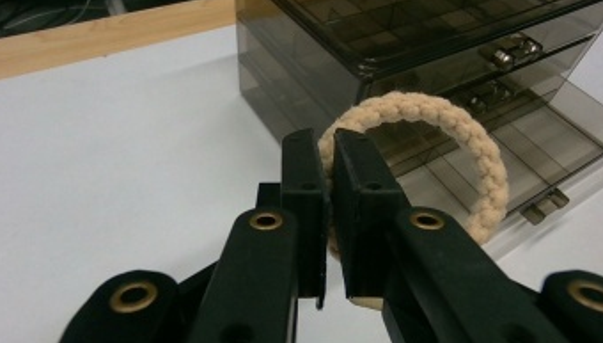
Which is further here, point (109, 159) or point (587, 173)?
point (587, 173)

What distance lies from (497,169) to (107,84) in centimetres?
30.9

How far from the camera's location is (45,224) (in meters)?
0.230

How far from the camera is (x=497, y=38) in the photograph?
0.212 metres

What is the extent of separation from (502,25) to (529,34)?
0.028 metres

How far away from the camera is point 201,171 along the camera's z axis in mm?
265

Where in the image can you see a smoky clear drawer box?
[417,27]

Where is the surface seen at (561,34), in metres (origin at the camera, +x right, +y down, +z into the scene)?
(0.170, -0.089, 0.253)

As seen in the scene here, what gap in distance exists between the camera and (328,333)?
20.2 centimetres

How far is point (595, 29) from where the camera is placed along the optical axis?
0.909ft

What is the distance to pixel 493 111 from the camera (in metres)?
0.281

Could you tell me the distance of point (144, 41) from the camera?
387 millimetres

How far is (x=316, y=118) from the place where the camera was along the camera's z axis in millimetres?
222

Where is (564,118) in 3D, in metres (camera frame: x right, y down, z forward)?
(0.220, -0.044, 0.323)

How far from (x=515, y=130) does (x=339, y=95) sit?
19.4 cm

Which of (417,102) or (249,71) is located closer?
(417,102)

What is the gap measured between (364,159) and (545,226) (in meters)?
0.226

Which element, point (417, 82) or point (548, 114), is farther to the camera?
point (548, 114)

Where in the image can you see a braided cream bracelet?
(456, 135)
